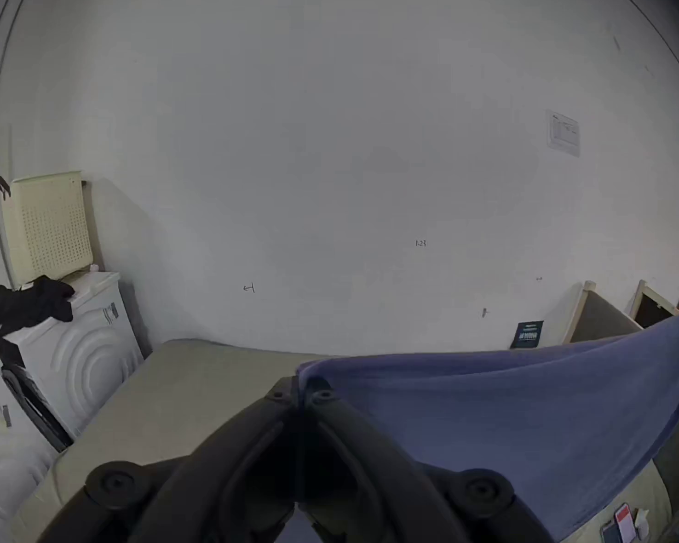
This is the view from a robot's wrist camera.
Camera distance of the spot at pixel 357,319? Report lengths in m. approx. 1.021 meters
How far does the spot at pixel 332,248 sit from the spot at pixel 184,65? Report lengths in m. approx. 0.937 meters
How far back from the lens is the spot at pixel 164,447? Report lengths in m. approx. 0.523 meters
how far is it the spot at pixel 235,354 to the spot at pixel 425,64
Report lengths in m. approx. 1.331 meters
